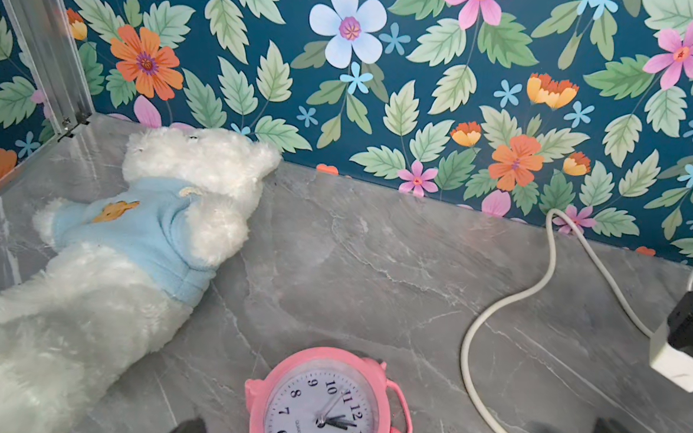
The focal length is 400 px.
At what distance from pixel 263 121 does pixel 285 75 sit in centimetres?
7.2

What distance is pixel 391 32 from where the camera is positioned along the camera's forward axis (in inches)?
17.73

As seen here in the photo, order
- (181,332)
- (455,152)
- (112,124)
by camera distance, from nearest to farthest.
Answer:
(181,332), (455,152), (112,124)

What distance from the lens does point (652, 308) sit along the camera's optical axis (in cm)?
46.6

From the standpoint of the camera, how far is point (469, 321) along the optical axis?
420 mm

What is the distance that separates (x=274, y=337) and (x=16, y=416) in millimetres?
185

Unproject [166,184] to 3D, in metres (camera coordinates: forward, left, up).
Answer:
(0.369, 0.151, 0.025)

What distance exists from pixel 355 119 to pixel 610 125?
32.8 centimetres

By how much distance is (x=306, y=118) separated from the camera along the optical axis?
0.541 m

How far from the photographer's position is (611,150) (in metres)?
0.474

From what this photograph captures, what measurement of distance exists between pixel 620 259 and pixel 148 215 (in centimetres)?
58.5

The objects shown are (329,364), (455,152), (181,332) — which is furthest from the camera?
(455,152)

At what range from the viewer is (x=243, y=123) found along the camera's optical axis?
564 mm

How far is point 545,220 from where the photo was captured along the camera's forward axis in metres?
0.560

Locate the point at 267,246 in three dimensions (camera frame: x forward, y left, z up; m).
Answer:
(0.454, 0.083, -0.031)

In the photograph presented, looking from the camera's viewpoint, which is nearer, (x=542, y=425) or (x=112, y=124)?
(x=542, y=425)

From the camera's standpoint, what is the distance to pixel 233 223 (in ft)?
1.006

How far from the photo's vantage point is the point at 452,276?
461mm

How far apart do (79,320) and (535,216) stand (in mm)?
533

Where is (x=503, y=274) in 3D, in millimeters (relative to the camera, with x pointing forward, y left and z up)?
(473, -199, -68)

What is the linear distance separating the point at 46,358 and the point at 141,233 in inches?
4.30

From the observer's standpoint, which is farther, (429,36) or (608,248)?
(608,248)
